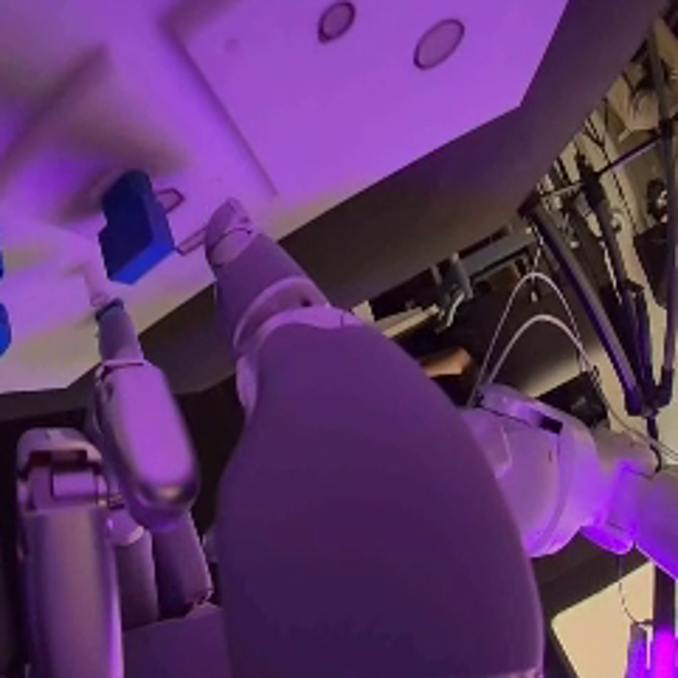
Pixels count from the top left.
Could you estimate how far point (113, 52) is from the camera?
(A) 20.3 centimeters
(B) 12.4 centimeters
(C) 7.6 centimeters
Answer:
(C) 7.6 centimeters
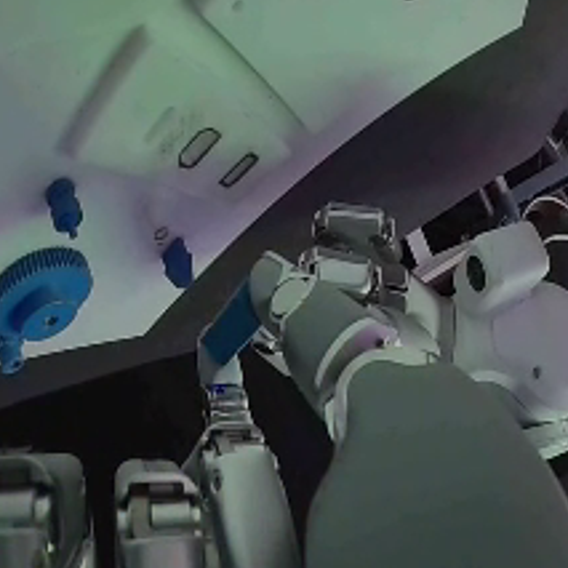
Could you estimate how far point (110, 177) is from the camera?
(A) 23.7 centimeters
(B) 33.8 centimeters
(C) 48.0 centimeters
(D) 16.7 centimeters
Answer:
(D) 16.7 centimeters
